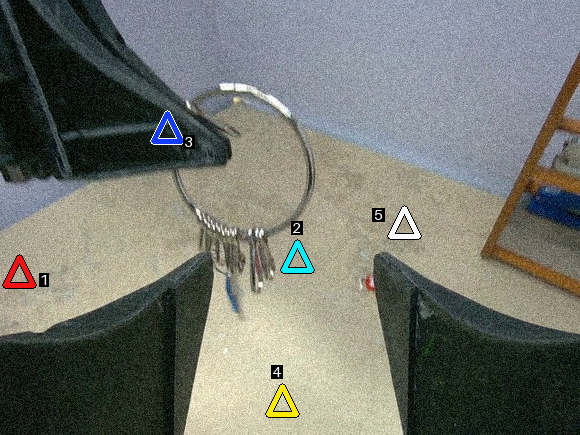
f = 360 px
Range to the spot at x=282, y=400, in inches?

15.2

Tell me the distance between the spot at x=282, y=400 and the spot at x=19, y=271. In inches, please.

18.1

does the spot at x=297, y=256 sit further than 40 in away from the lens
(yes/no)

No.

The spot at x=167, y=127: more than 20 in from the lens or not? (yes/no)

No.

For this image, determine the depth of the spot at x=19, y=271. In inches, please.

21.5

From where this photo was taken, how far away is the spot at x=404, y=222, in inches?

22.3

